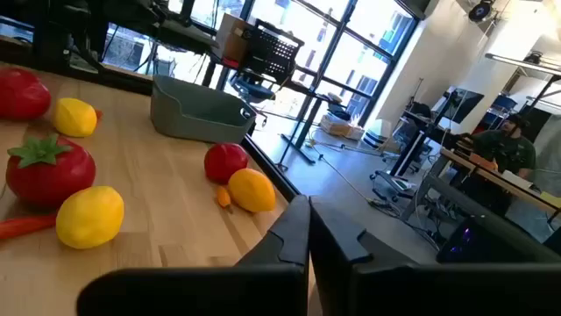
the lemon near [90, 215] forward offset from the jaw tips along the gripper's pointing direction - 4.4 inches.
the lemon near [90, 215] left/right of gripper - Left.
